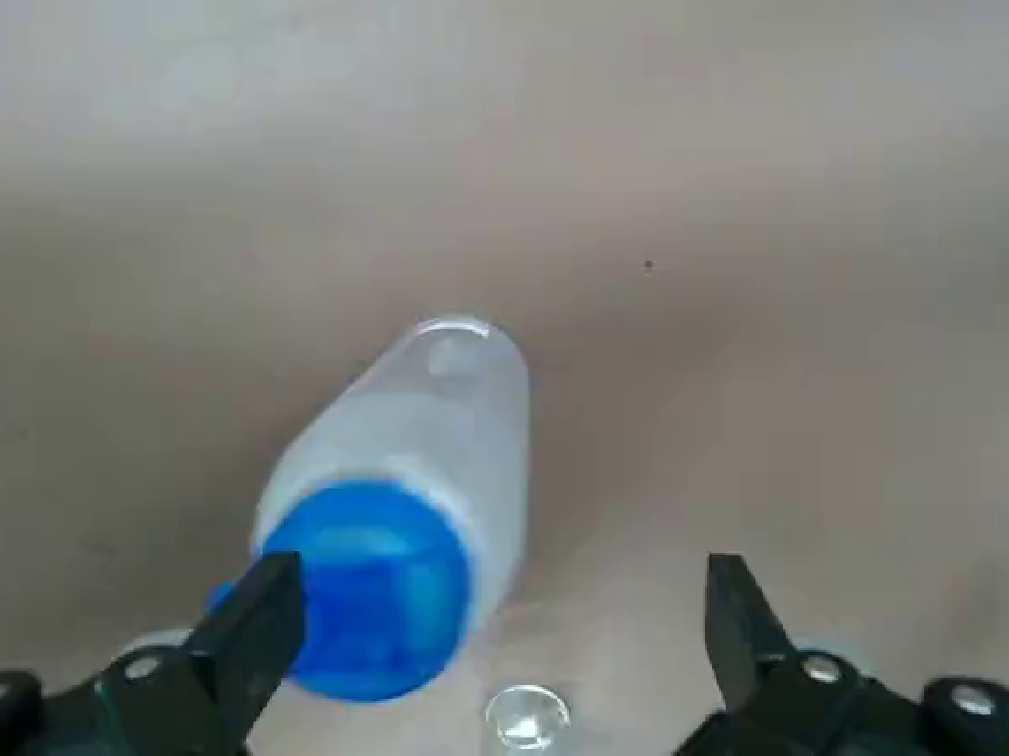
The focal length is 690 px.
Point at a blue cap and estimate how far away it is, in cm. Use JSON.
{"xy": [387, 580], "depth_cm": 17.3}
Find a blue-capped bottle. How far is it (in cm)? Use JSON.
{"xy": [398, 495], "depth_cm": 18.9}
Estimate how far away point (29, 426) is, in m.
0.420
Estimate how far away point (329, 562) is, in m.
0.174
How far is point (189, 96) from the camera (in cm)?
38.8
